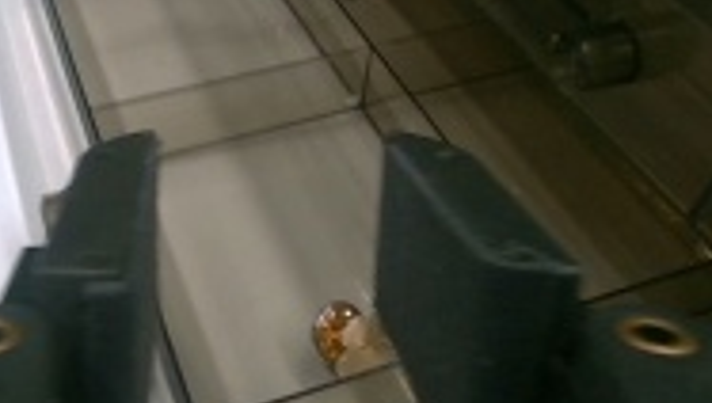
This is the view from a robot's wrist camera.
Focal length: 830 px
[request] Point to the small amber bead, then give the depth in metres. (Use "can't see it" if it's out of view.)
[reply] (340,332), 0.148m
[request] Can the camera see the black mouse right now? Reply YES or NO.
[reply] NO
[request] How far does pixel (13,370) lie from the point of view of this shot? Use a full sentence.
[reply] In camera coordinates, pixel (13,370) has a depth of 0.061m.
